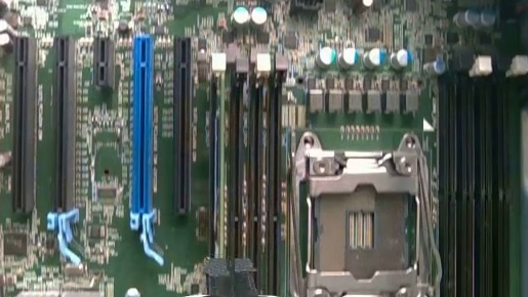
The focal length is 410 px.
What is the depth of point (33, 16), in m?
0.21
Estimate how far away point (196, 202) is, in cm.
21.7
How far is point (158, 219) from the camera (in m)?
0.22
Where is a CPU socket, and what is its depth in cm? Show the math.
Pixel: (358, 223)
Opposite edges: (289, 227), (431, 227)
Size in the image = 431 - 289 = 142 px
True size ≈ 7.9 cm
Distance = focal length × true size / size in the image = 410 × 7.9 / 142 = 22.8 cm
